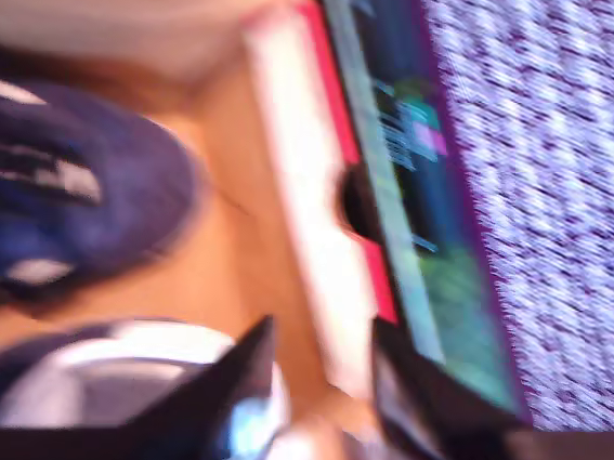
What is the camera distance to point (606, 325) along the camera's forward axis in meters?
0.200

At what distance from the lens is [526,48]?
0.203 m

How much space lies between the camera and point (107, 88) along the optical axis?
259 millimetres

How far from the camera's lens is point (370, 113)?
24.8 cm

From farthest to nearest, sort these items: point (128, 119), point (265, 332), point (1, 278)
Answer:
point (128, 119) > point (1, 278) > point (265, 332)

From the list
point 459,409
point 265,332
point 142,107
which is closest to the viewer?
point 459,409

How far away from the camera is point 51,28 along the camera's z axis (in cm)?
19.9

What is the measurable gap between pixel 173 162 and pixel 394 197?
11.0cm

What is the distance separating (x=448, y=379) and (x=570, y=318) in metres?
0.140

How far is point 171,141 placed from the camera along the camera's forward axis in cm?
24.3

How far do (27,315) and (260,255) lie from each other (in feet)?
0.401

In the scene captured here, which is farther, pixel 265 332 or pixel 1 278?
pixel 1 278

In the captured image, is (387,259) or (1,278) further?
(387,259)

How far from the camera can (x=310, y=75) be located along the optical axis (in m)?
0.247

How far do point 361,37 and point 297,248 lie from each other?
115 mm

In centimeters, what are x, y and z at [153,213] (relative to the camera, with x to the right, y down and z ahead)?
(-6.9, -0.7, 22.1)

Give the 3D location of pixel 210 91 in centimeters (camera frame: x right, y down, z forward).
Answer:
(-5.8, -8.3, 29.6)

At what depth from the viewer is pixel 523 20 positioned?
0.202 meters

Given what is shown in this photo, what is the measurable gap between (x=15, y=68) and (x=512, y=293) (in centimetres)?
22.6

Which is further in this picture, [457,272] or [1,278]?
[457,272]

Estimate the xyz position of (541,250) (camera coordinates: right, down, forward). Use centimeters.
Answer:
(10.1, 0.9, 21.1)

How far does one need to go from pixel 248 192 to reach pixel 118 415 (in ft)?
0.506

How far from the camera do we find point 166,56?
25.2 cm
